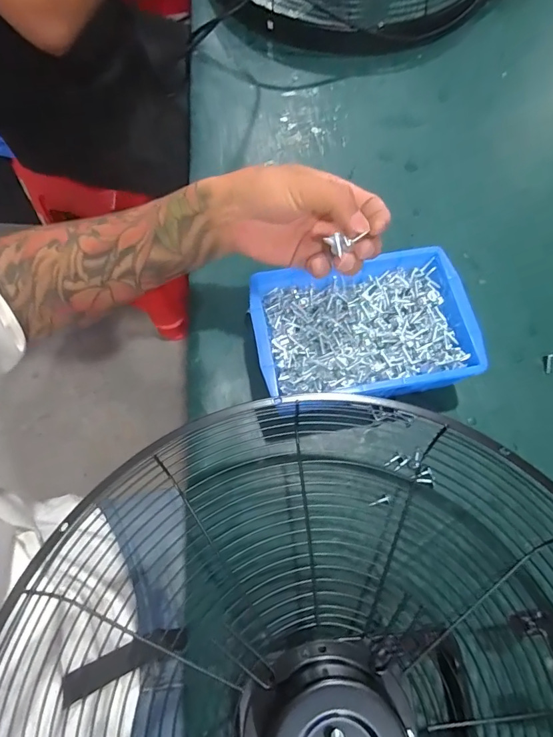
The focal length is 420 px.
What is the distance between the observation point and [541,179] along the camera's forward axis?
0.52 m

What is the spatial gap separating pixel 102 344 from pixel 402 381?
1.08 meters

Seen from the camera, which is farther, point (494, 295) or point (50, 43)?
point (50, 43)

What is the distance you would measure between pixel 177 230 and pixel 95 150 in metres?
0.68

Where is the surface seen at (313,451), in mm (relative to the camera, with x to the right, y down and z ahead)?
(35, 79, 401)

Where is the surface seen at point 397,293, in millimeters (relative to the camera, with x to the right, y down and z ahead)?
(122, -76, 425)

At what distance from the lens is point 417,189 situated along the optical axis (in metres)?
0.52

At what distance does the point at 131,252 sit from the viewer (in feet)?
1.16

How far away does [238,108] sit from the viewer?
1.852 ft

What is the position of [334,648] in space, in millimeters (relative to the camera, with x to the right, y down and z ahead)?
(41, 198, 297)

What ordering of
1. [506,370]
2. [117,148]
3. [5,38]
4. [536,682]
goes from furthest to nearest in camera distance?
1. [117,148]
2. [5,38]
3. [506,370]
4. [536,682]

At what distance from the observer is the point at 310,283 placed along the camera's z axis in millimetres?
422

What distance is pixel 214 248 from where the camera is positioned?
0.36 metres

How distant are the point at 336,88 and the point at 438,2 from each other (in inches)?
7.92

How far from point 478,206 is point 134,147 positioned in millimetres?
681

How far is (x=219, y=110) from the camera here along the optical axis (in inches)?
22.28

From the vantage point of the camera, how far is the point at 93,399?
118.7cm

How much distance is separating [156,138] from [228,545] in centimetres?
77.7

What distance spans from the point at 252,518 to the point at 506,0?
865 millimetres

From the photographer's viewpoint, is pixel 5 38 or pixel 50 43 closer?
pixel 50 43

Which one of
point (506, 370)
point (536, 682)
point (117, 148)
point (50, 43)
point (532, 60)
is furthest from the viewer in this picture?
point (117, 148)

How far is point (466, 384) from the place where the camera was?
432 millimetres
